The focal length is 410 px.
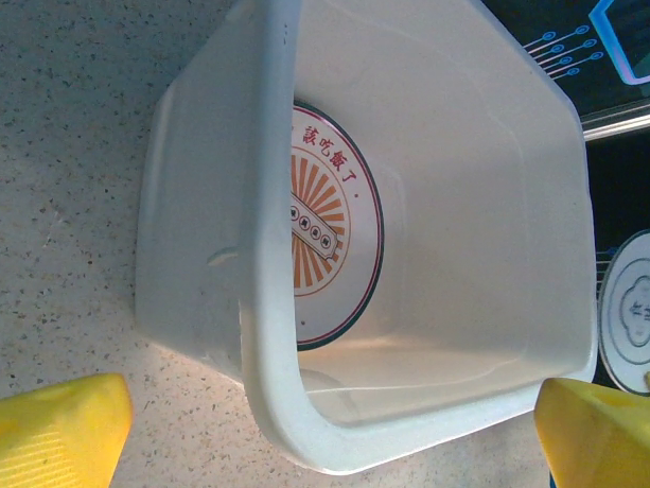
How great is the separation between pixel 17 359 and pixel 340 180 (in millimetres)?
238

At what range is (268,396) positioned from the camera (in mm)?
116

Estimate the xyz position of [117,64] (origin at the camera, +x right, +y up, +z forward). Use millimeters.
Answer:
(-135, 117, 267)

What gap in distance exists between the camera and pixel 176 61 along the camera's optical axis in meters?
0.294

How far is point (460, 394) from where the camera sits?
20.6 centimetres

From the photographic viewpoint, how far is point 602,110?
2.558ft

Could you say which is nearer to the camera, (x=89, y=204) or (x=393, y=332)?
(x=89, y=204)

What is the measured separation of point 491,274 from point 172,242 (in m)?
0.297

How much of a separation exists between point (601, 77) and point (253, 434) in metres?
0.778

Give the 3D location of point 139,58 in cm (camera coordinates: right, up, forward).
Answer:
(-12.5, 12.5, 27.7)

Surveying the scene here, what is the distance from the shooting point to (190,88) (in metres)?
0.216

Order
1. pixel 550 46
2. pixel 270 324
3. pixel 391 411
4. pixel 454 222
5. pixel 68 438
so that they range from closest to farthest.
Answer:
pixel 68 438
pixel 270 324
pixel 391 411
pixel 454 222
pixel 550 46

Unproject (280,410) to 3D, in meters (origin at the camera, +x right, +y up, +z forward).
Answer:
(-0.013, -0.048, 0.118)

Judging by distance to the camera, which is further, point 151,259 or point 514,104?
point 514,104

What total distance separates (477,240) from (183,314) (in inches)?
11.84

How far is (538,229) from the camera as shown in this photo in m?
0.365

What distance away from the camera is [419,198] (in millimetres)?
450

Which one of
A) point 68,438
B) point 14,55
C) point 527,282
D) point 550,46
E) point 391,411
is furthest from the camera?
point 550,46

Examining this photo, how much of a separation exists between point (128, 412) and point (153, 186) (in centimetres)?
18.4

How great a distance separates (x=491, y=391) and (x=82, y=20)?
12.72 inches

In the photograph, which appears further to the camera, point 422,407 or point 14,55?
point 14,55

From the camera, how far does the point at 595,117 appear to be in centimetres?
79.3

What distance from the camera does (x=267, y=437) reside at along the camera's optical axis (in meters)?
0.122
